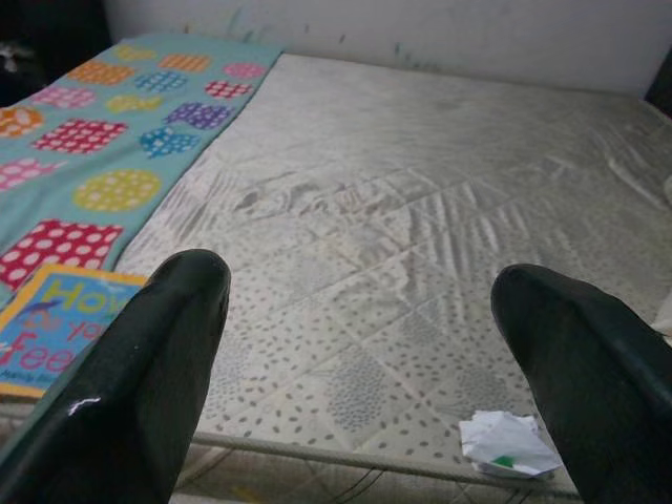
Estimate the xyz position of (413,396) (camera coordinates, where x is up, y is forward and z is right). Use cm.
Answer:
(-16.6, 48.9, 8.5)

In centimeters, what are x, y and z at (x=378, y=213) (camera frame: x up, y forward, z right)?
(7.0, 77.6, 7.1)

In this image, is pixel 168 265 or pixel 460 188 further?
pixel 460 188

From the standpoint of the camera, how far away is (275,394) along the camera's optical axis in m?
0.477

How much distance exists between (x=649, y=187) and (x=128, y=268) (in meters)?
1.106

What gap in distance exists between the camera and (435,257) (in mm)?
691

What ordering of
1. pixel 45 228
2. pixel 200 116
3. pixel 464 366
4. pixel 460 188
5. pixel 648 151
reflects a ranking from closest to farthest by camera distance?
pixel 464 366
pixel 45 228
pixel 460 188
pixel 200 116
pixel 648 151

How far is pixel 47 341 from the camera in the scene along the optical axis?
0.494 m

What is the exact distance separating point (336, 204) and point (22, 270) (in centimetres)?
48.9

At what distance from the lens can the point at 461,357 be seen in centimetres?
53.9

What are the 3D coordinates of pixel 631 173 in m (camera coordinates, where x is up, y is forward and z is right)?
(0.191, 1.035, 0.713)

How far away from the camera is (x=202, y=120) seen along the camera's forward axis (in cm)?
100.2

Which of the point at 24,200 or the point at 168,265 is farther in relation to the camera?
the point at 24,200

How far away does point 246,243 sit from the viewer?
680 millimetres

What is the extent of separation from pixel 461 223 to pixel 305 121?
1.659ft

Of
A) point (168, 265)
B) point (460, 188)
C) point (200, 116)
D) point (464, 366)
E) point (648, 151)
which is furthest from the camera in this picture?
point (648, 151)

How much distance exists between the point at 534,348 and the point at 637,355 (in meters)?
0.025

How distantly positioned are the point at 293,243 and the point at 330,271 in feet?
0.286

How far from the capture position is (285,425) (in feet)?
1.477

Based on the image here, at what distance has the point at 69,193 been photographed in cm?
72.8

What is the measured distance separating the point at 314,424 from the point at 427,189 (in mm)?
550

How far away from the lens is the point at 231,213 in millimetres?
737

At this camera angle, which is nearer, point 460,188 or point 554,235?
point 554,235
